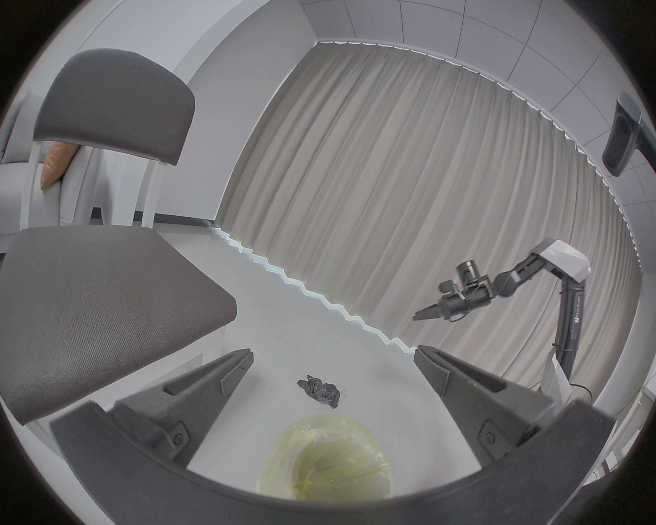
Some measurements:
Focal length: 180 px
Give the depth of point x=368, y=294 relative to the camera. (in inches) Approximately 55.5in.
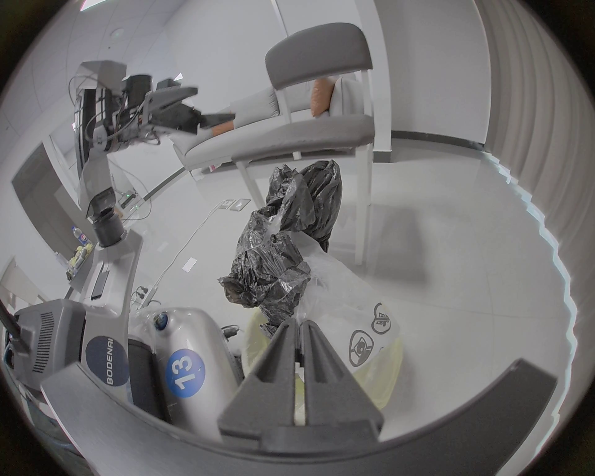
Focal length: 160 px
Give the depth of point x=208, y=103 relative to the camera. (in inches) Approximately 72.0in.
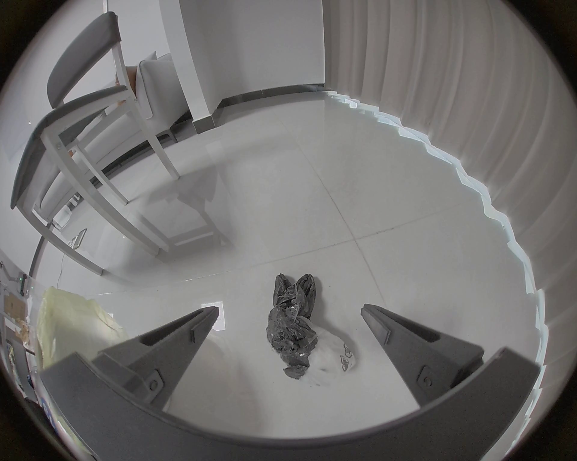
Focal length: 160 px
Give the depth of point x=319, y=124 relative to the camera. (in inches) Approximately 29.3in.
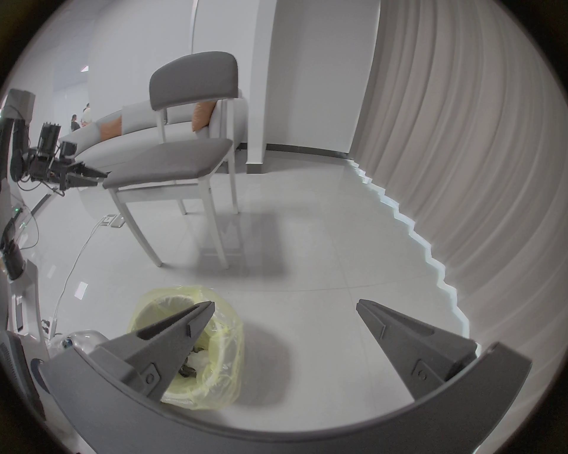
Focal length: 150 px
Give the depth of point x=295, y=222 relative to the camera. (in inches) Approximately 35.0in.
